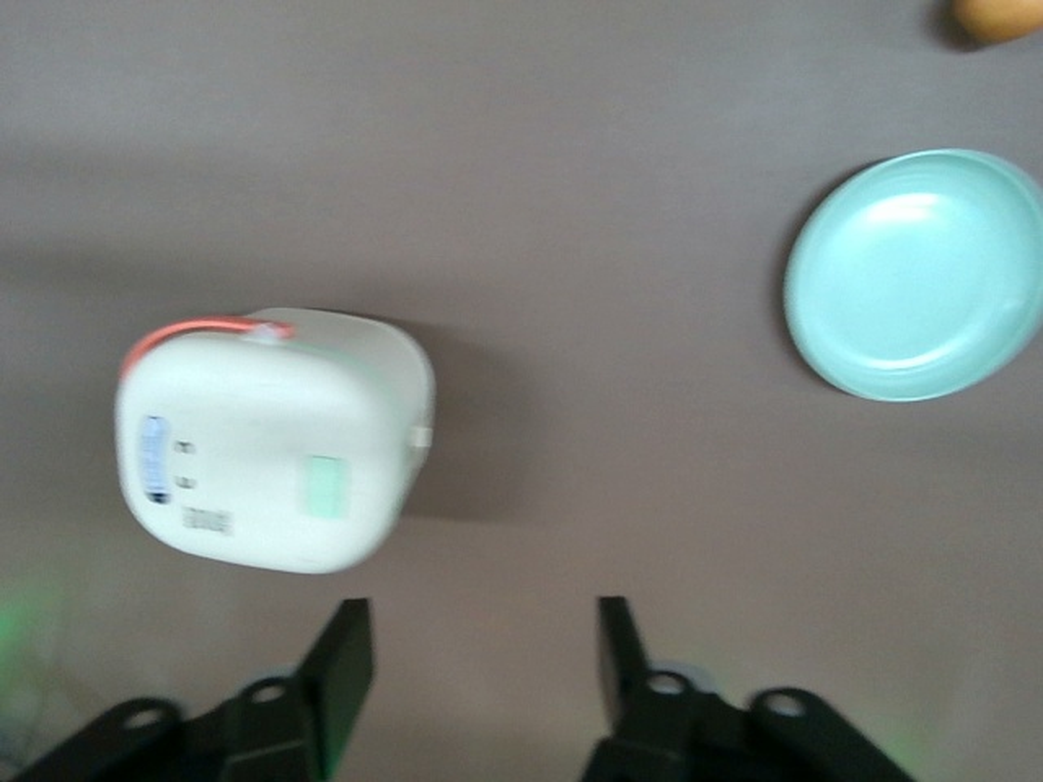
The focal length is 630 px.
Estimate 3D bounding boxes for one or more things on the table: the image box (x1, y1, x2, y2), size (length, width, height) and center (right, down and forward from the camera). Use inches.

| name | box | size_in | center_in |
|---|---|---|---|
| white plastic device | [116, 308, 433, 573] | [7.5, 6.6, 7.0] | [-6.6, 0.7, 19.6] |

